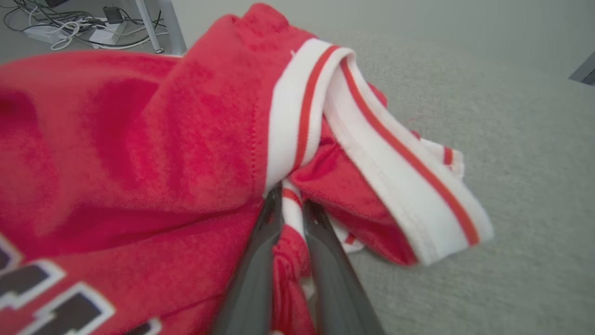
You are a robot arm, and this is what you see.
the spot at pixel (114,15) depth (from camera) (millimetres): 976
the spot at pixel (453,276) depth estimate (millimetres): 86
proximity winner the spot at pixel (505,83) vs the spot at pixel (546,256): spot at pixel (546,256)
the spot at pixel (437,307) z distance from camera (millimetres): 80
